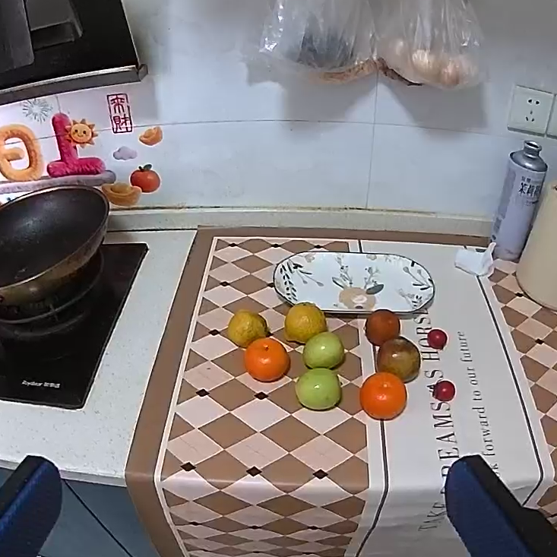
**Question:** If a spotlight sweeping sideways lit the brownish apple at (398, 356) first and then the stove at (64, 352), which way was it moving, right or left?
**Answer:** left

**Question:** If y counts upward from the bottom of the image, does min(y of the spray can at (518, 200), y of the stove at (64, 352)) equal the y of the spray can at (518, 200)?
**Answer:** no

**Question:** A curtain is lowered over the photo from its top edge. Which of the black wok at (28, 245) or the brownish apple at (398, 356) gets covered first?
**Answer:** the black wok

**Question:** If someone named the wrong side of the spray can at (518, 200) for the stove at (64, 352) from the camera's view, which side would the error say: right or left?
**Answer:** right

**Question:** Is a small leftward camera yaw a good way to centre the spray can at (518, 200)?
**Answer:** no

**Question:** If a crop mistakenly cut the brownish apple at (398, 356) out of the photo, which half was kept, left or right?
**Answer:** left

